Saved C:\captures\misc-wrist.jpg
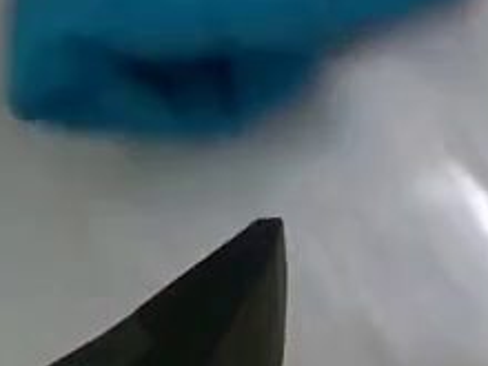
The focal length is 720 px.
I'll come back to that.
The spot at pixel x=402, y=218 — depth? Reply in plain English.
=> About 9.3 inches from the camera.
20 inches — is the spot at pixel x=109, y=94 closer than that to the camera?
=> Yep.
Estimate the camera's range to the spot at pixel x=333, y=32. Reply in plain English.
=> I'd estimate 10.2 inches.
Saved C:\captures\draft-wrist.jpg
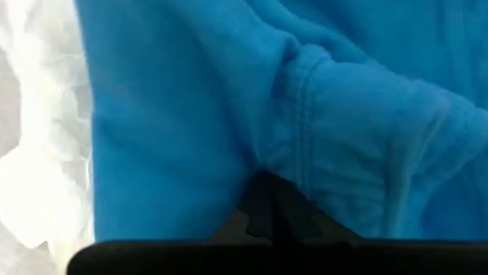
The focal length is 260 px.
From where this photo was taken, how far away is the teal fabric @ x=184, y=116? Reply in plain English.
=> It's about 4.5 inches away.
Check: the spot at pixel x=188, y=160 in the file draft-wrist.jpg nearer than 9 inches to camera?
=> Yep.
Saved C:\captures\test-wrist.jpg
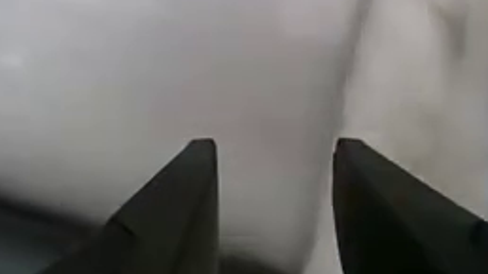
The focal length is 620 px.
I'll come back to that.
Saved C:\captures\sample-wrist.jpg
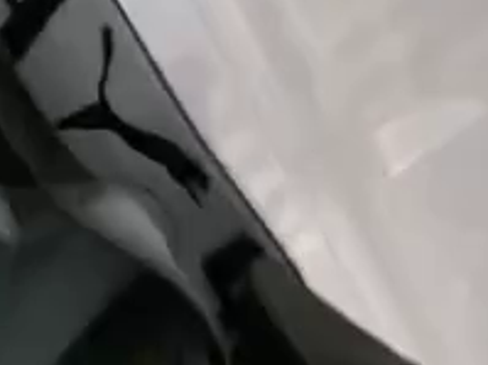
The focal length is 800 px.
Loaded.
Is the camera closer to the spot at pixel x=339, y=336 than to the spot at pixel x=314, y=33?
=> Yep.
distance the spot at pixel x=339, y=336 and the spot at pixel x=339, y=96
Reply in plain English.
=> Estimated: 4.5 inches.
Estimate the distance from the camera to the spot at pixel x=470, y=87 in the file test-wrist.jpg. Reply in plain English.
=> That's 6.4 inches.
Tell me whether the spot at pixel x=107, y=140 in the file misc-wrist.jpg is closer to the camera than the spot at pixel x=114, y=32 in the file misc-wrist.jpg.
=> Nope.
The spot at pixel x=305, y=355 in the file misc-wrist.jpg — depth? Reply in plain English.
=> Roughly 9.1 inches from the viewpoint.
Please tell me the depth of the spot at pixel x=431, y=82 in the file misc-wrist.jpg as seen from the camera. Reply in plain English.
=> Approximately 9.8 inches.
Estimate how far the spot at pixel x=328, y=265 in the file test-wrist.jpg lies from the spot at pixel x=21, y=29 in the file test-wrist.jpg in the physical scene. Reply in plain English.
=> Somewhere around 4.2 inches.
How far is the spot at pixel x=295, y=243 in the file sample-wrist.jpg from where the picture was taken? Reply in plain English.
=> Estimated at 7.7 inches.
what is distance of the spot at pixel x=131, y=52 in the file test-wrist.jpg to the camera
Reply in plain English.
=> The depth is 6.5 inches.
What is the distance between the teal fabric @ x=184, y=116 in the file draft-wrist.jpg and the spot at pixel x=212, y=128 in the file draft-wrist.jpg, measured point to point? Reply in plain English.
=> My estimate is 0.5 inches.
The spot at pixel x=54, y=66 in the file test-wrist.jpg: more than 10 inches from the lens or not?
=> Nope.
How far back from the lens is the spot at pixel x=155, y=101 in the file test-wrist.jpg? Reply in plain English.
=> Depth: 6.6 inches.
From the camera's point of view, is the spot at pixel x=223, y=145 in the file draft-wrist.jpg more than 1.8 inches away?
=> Yep.
